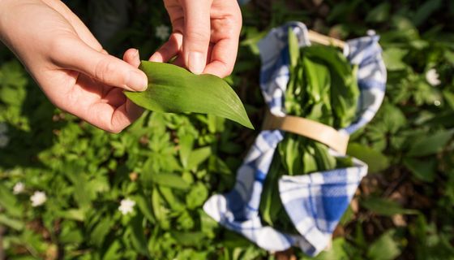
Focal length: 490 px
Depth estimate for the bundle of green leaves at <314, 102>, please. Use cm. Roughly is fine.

66

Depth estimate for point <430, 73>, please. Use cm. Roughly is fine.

76

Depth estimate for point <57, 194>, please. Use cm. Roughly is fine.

74

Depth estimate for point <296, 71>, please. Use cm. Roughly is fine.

68

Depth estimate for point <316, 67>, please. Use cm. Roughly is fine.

68

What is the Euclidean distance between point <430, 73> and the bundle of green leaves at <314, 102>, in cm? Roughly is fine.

22

